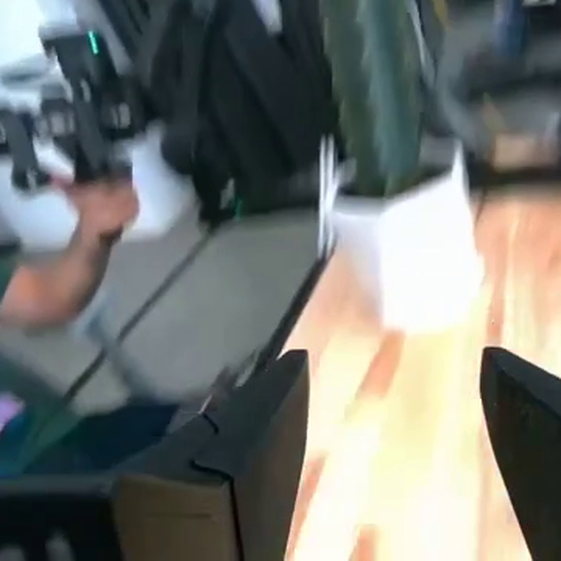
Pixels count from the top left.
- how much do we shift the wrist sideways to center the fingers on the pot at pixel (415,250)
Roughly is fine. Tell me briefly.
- Just about 43 mm right.
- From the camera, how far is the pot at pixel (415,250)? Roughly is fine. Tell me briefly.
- Estimated at 455 mm.
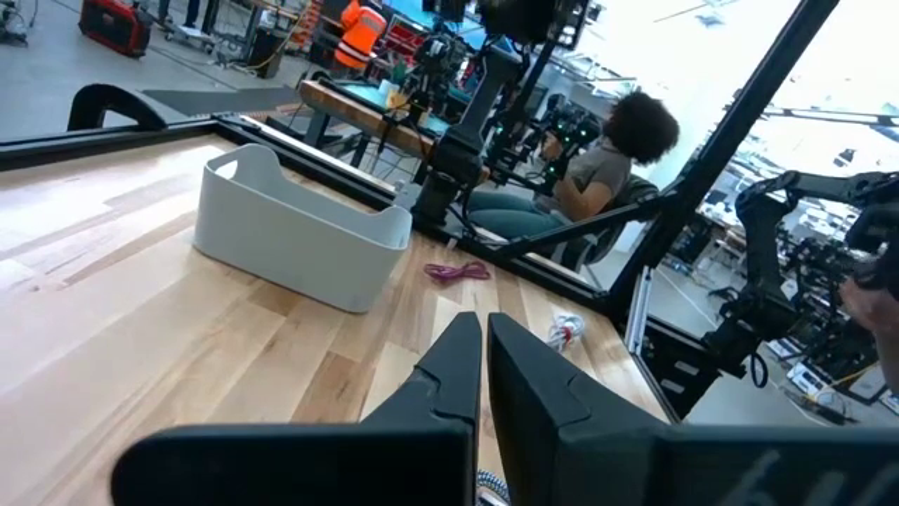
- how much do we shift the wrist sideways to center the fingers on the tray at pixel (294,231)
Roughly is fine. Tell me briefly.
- Just about 157 mm left.
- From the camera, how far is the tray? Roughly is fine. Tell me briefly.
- Estimated at 418 mm.
